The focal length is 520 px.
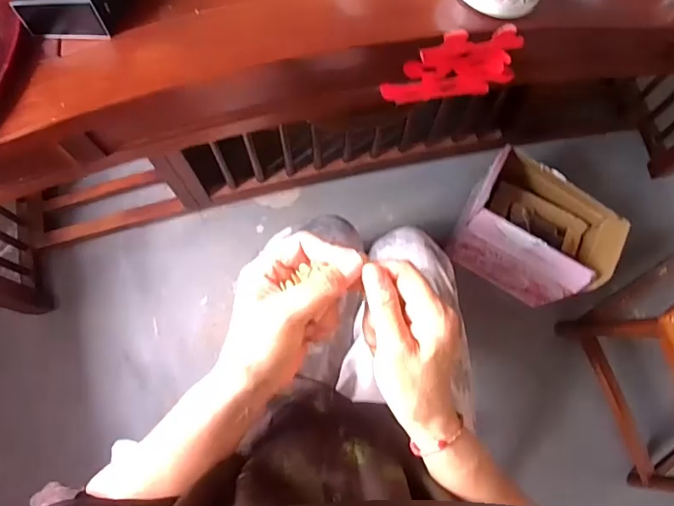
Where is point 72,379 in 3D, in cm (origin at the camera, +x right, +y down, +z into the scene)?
(-59.4, 27.9, 104.3)

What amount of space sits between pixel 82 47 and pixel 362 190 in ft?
2.579

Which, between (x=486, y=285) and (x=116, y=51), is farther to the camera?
(x=486, y=285)

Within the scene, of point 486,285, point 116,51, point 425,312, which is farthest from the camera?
point 486,285

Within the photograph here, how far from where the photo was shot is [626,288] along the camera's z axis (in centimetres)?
112.3

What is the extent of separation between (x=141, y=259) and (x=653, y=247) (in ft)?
4.157

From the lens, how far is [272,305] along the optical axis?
1.166 ft

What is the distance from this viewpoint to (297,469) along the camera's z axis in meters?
0.364

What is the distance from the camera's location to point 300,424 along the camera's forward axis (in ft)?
1.334

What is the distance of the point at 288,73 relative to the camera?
0.582 metres

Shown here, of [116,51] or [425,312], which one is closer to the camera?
[425,312]

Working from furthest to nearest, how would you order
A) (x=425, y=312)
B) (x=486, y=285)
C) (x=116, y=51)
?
(x=486, y=285) > (x=116, y=51) > (x=425, y=312)

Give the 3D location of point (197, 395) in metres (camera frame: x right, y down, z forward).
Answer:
(-0.101, 0.103, 0.360)

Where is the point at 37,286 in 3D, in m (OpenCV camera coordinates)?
(-0.711, 0.072, 1.096)

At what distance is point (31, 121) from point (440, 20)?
0.424m

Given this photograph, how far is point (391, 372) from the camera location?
35.0cm

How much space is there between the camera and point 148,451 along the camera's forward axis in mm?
364

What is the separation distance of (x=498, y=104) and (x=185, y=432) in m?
0.941

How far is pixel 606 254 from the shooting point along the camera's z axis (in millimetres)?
875

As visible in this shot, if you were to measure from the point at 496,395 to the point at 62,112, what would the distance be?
1.043 metres

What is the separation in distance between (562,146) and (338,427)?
111.6 centimetres

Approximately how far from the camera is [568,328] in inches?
42.40
